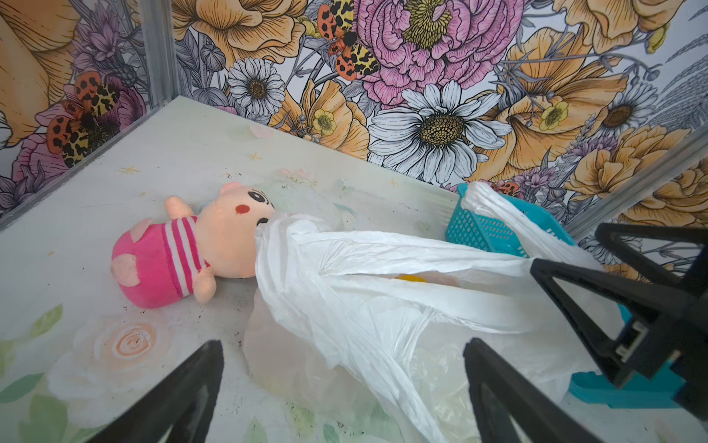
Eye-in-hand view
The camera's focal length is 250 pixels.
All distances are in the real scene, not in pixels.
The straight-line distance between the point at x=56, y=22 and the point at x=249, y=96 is 30 cm.
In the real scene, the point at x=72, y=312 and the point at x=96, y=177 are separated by 19 cm, point to point.
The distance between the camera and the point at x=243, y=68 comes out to 54 cm.
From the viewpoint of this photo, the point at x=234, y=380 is 26 cm away.
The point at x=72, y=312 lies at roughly 25 cm from the camera.
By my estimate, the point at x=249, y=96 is 58 cm from the camera.
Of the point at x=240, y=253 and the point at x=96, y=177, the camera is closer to the point at x=240, y=253.
